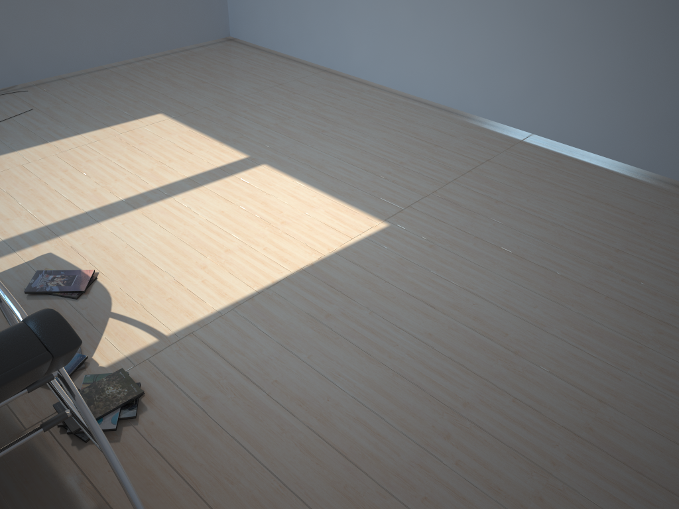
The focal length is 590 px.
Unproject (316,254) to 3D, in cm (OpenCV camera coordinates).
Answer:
(-14, 0, 347)

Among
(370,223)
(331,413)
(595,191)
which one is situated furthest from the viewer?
(595,191)

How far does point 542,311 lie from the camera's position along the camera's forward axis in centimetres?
310

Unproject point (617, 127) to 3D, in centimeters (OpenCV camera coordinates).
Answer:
(208, -95, 441)

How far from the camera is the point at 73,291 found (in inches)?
122

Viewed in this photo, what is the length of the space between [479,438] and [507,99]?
335 cm

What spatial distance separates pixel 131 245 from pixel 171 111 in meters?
2.14

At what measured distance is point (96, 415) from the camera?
240 cm

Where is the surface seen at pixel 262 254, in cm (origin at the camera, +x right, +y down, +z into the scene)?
(-45, 0, 346)

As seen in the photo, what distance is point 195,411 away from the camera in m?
2.50

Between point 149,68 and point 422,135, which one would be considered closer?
point 422,135

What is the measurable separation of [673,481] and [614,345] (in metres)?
0.75

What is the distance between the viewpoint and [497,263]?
344 cm

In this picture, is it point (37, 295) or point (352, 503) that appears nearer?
point (352, 503)

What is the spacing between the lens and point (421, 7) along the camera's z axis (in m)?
5.14

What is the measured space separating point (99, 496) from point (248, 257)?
5.17 ft

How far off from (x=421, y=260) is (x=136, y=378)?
169cm

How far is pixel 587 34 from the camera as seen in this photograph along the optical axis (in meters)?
4.28

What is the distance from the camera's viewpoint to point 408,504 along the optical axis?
2174mm

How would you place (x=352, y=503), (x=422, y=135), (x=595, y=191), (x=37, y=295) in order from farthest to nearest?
(x=422, y=135), (x=595, y=191), (x=37, y=295), (x=352, y=503)

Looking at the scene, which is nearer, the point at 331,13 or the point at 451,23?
the point at 451,23

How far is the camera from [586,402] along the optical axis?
102 inches

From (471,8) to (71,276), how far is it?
3699mm
